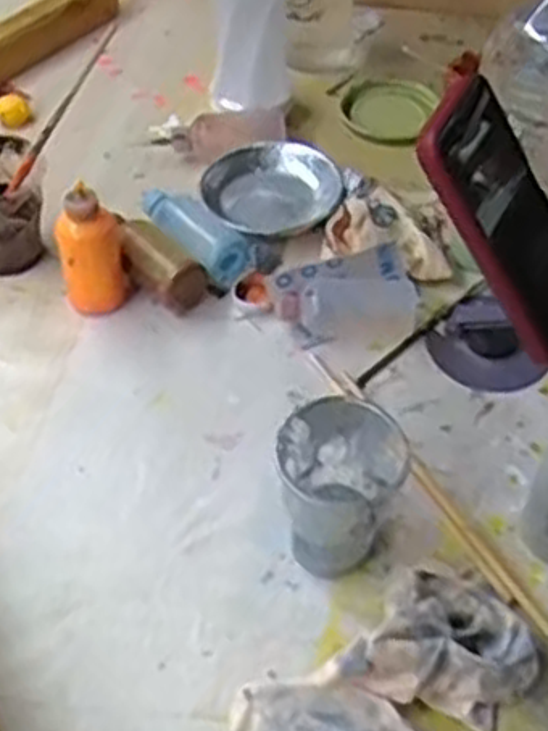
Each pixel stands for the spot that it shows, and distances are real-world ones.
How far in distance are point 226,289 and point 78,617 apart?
232 mm

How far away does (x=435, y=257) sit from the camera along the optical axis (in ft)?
2.213

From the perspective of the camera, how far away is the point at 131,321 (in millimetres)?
657

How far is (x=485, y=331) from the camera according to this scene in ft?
2.087

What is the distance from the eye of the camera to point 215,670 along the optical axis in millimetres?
516

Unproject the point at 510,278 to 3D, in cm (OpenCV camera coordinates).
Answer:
(13.4, -4.9, 56.2)

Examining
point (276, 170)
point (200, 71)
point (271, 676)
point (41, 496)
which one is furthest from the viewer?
point (200, 71)

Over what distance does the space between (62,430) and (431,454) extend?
0.710 ft

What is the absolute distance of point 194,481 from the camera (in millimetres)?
585

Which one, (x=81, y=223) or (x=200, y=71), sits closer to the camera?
(x=81, y=223)

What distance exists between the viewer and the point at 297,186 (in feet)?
2.406

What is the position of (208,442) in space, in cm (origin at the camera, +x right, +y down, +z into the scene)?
(-3.7, 4.4, 60.0)

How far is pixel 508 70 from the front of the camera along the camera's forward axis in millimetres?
695

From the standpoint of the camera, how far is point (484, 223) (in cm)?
54.4

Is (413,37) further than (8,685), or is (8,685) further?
(413,37)

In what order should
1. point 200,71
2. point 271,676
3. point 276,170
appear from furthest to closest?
point 200,71
point 276,170
point 271,676

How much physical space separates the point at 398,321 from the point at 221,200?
0.559ft

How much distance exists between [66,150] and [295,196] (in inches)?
7.98

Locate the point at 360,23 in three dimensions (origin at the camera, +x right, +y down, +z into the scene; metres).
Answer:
(0.079, -0.317, 0.905)

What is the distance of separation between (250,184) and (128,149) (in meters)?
0.105

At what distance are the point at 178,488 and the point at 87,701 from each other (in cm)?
12.2

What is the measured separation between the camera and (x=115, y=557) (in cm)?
55.8
